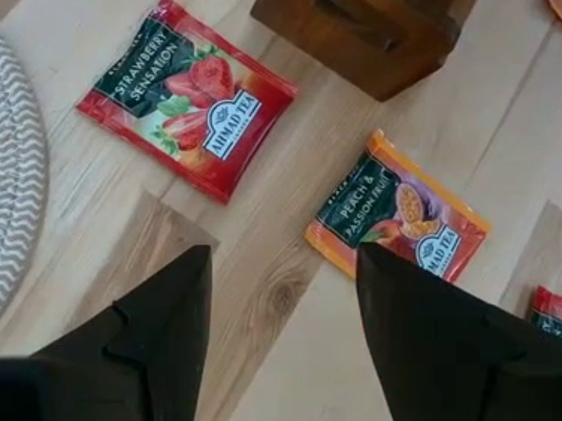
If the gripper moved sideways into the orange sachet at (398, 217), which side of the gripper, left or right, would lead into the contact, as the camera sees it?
right
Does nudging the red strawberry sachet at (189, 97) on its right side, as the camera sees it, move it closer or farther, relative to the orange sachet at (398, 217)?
farther
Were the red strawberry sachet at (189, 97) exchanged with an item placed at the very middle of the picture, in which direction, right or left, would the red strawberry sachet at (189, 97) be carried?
right
